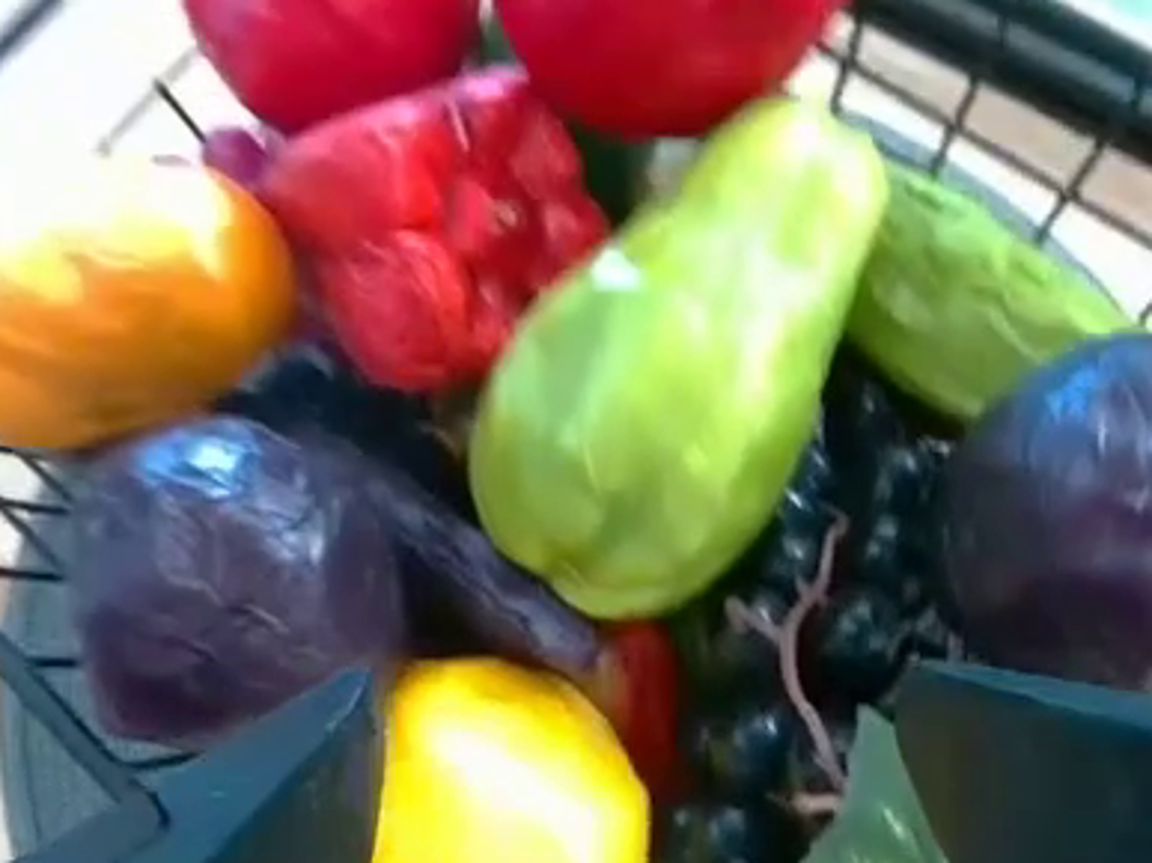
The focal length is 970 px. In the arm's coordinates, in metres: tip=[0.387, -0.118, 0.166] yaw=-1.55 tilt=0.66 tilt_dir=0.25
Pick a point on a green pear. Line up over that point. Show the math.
Green pear: pixel (674, 376)
Spot straight below the gripper: (682, 752)
Gap right in the image ≈ 0.003 m
Gap up in the image ≈ 0.057 m
Image right, in the arm's axes = (cos(yaw), sin(yaw)) = (cos(-1.55), sin(-1.55)) = (0.021, -1.000)
Image up, in the arm's axes = (-sin(yaw), cos(yaw)) = (1.000, 0.021)
Move = gap right × image right + gap up × image up = 0.003 × (0.021, -1.000) + 0.057 × (1.000, 0.021) = (0.057, -0.002) m
Target = tip + move = (0.387, -0.118) + (0.057, -0.002) = (0.444, -0.120) m
Distance to move = √(0.057² + (-0.002)²) = 0.057 m
Already lined up (within 0.02 m)? 0.057 ≥ 0.02, so no
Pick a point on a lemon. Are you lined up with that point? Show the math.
Lemon: pixel (492, 819)
Spot straight below the gripper: (682, 752)
Gap right in the image ≈ -0.031 m
Gap up in the image ≈ -0.013 m
Image right, in the arm's axes = (cos(yaw), sin(yaw)) = (cos(-1.55), sin(-1.55)) = (0.021, -1.000)
Image up, in the arm's axes = (-sin(yaw), cos(yaw)) = (1.000, 0.021)
Move = gap right × image right + gap up × image up = -0.031 × (0.021, -1.000) + (-0.013) × (1.000, 0.021) = (-0.014, 0.031) m
Target = tip + move = (0.387, -0.118) + (-0.014, 0.031) = (0.373, -0.087) m
Distance to move = √((-0.014)² + 0.031²) = 0.034 m
Lined up (within 0.02 m)? 0.034 ≥ 0.02, so no
